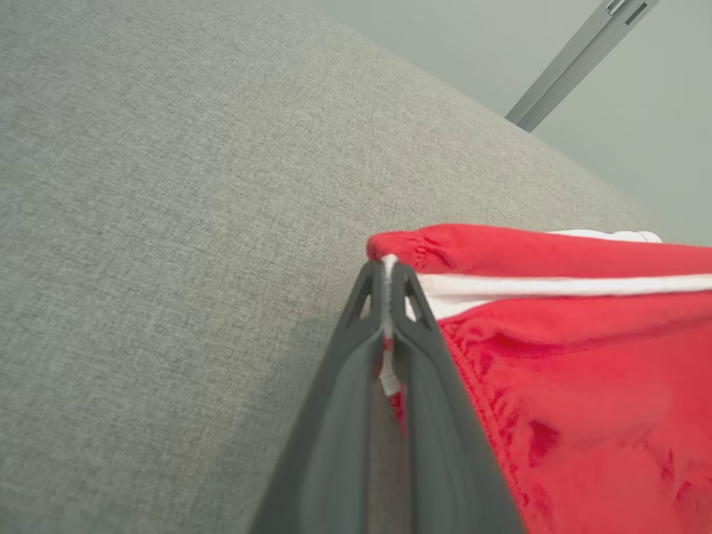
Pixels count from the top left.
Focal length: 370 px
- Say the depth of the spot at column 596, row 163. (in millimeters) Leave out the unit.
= 655
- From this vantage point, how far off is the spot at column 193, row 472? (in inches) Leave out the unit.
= 4.3
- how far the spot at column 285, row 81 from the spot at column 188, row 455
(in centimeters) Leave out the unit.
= 19.2
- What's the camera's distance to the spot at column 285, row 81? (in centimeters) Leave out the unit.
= 21.1
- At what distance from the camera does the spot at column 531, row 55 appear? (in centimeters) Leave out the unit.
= 53.7
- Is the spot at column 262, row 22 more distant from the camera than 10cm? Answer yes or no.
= yes
